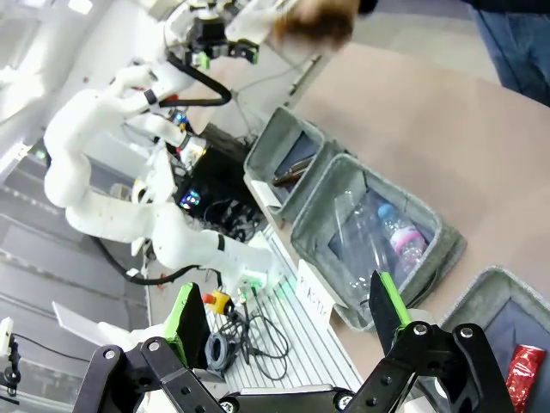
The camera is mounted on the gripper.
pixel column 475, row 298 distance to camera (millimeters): 343
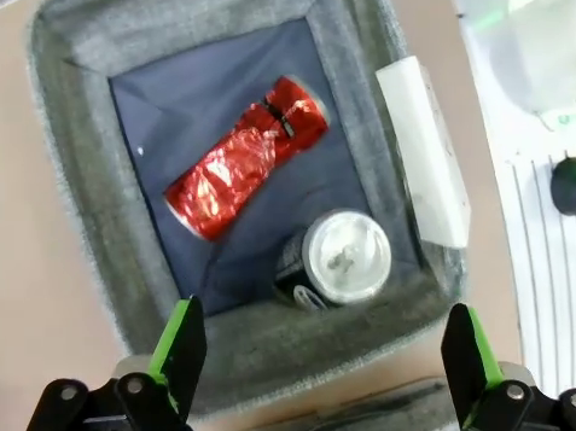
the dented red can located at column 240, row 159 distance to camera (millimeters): 270
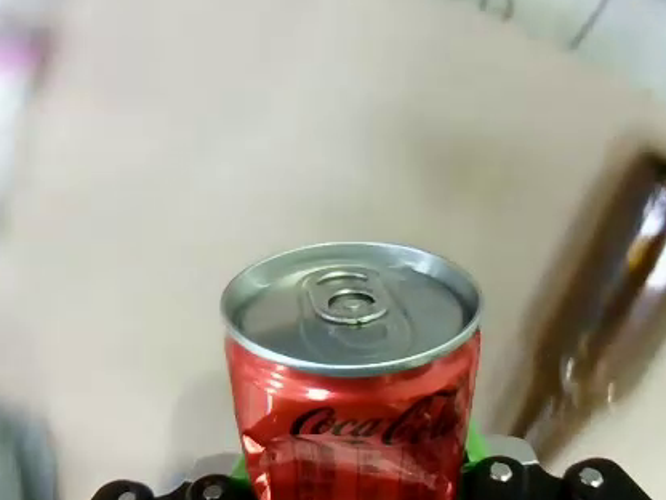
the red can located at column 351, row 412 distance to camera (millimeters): 96
